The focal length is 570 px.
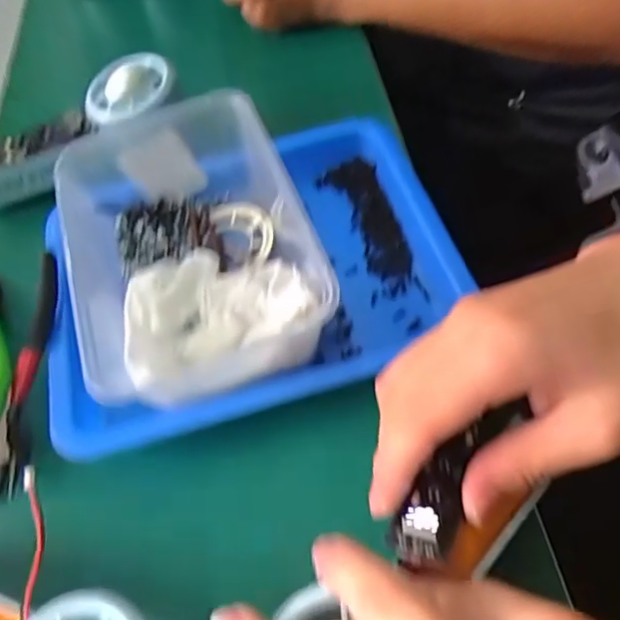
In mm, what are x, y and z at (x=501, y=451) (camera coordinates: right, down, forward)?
(72, 53, 214)

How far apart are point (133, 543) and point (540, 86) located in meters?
0.493

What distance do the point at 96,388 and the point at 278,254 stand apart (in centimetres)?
14.2

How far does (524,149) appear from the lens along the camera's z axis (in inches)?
20.73

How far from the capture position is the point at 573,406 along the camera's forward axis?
8.17 inches

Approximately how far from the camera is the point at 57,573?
25.5 centimetres

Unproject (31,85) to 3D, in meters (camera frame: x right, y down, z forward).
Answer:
(-0.292, -0.235, 0.599)

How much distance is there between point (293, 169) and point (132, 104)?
0.105 metres

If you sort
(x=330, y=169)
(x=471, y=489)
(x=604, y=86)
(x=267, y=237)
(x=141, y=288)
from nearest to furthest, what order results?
(x=471, y=489), (x=141, y=288), (x=267, y=237), (x=330, y=169), (x=604, y=86)

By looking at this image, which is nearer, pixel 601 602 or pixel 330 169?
pixel 601 602

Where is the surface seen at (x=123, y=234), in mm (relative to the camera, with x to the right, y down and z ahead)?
(-113, -46, 346)

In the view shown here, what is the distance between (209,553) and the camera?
263 millimetres

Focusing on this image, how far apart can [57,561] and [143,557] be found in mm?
37

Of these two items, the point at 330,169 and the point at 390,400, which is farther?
the point at 330,169

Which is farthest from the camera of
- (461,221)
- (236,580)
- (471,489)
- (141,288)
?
(461,221)

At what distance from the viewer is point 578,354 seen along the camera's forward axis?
0.651 ft

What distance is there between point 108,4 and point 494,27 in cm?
37.6

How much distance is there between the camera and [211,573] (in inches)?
10.21

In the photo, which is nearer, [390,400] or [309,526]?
[390,400]

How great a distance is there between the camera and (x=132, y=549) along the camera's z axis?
0.265m

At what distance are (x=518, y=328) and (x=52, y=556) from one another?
224 millimetres

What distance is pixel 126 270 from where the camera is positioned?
322 millimetres

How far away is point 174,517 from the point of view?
0.887 feet
